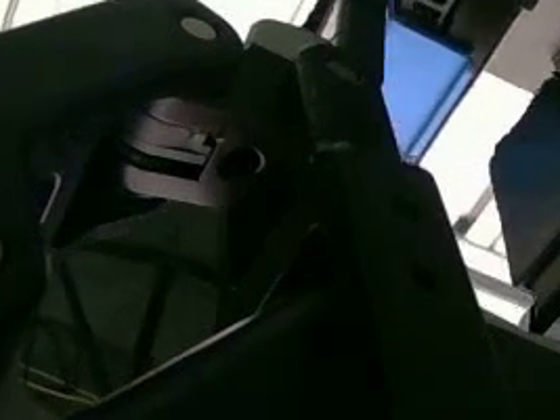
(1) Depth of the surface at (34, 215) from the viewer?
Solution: Approx. 7.5 centimetres
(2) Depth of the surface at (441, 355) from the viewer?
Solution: Approx. 7.3 centimetres
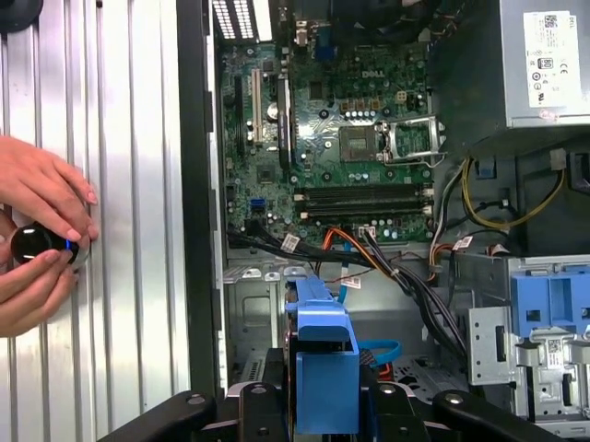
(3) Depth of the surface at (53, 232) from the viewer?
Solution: Approx. 40.5 centimetres
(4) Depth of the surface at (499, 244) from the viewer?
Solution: Approx. 38.1 centimetres
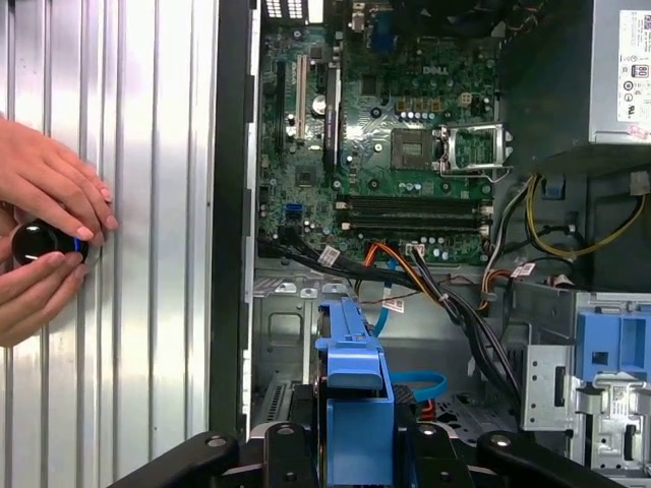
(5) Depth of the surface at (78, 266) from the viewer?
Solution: Approx. 41.5 centimetres
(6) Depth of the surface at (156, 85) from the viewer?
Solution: Approx. 44.1 centimetres
